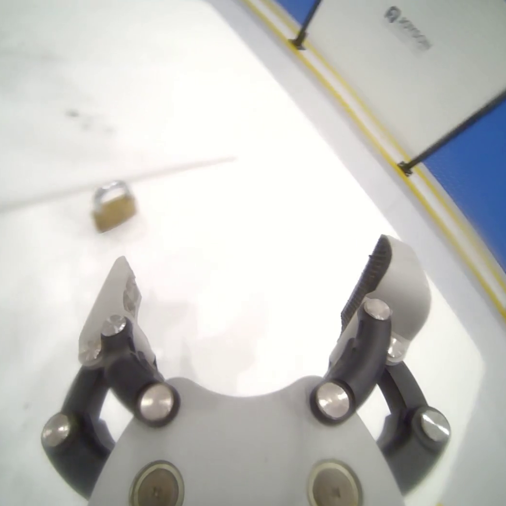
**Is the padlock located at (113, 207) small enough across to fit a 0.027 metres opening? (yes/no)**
no

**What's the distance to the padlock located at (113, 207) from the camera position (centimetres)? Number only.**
22.0

